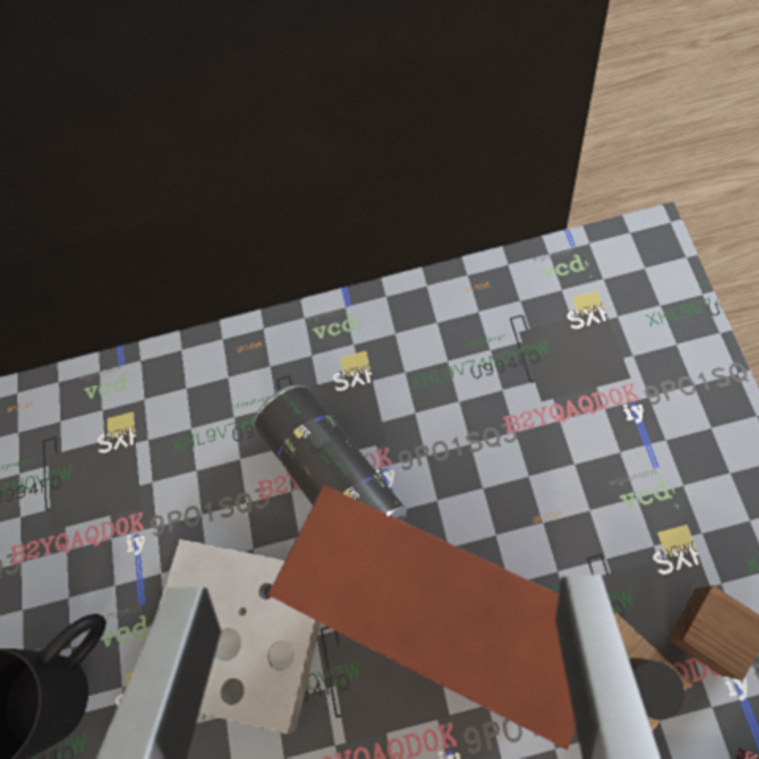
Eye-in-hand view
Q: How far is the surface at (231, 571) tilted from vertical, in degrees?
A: 90
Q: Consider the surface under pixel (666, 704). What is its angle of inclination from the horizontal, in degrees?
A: 0
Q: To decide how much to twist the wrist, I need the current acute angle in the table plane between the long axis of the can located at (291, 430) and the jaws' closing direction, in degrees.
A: 52
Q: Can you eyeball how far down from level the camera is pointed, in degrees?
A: 68
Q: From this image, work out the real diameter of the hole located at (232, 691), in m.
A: 0.02
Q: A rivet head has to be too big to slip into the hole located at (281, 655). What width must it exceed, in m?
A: 0.02
